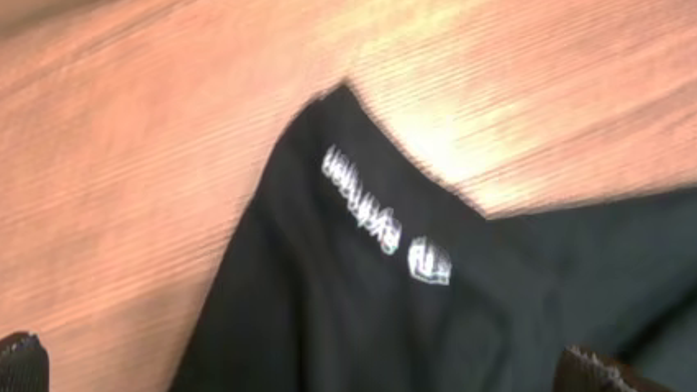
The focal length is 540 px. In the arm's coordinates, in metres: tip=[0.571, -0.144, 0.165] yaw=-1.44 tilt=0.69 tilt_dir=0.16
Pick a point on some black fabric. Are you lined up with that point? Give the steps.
Black fabric: pixel (361, 364)
Spot straight below the gripper: (311, 325)
Offset right in the image ~ 0.024 m
Offset up in the image ~ -0.018 m
Image right, in the arm's axes = (cos(yaw), sin(yaw)) = (cos(-1.44), sin(-1.44)) = (0.130, -0.991)
Image up, in the arm's axes = (-sin(yaw), cos(yaw)) = (0.991, 0.130)
Move = offset right * image right + offset up * image up = 0.024 * (0.130, -0.991) + (-0.018) * (0.991, 0.130) = (-0.015, -0.026) m
Target = tip + move = (0.571, -0.144) + (-0.015, -0.026) = (0.556, -0.170) m
Distance to move = sqrt((-0.015)**2 + (-0.026)**2) = 0.030 m
Lined up (within 0.02 m)? 0.030 >= 0.02, so no
